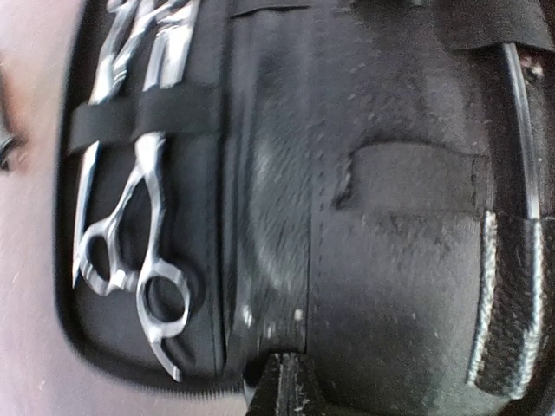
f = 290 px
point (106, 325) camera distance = 10.8 cm
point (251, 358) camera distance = 9.6 cm
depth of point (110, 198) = 10.3 cm
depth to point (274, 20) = 9.0 cm
